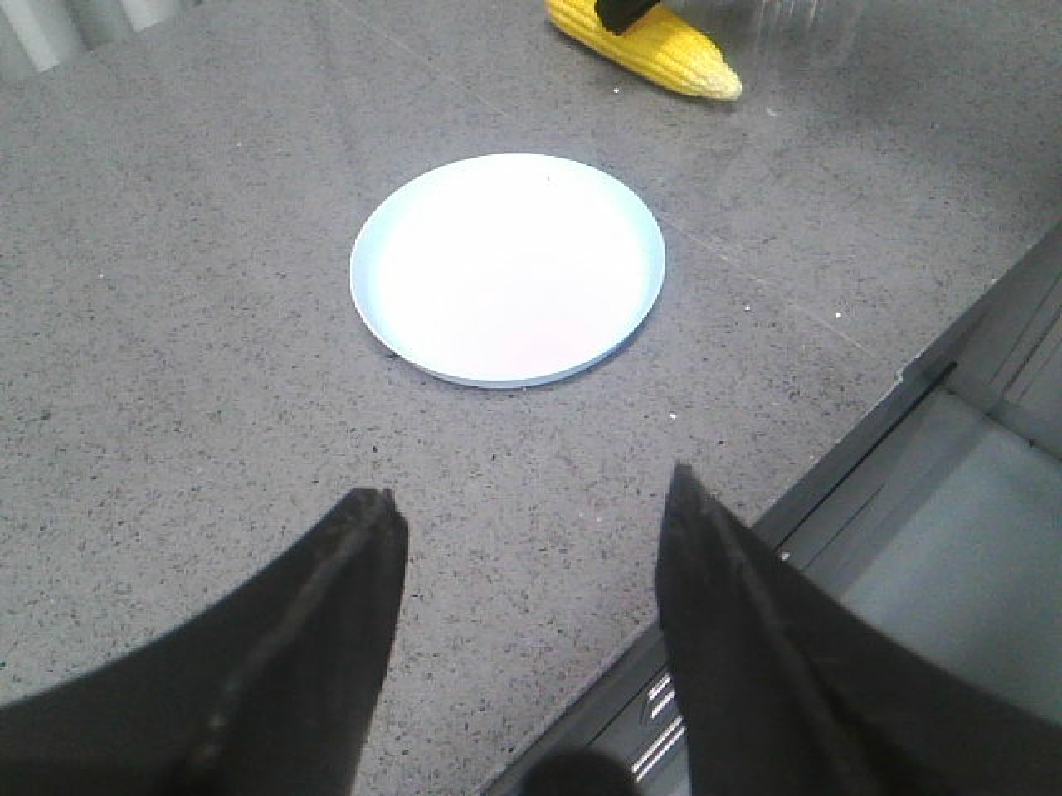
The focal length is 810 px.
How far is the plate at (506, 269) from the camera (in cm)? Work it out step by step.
Real size ≈ 18.1 cm
Edge pixels: (350, 270), (664, 270)
Apparent size = 664 − 350 = 314 px
Distance = focal length × real size ÷ apparent size = 810 × 18.1 ÷ 314 = 46.7 cm
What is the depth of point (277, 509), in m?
0.399
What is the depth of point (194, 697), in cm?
6.7
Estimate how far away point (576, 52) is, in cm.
64.0
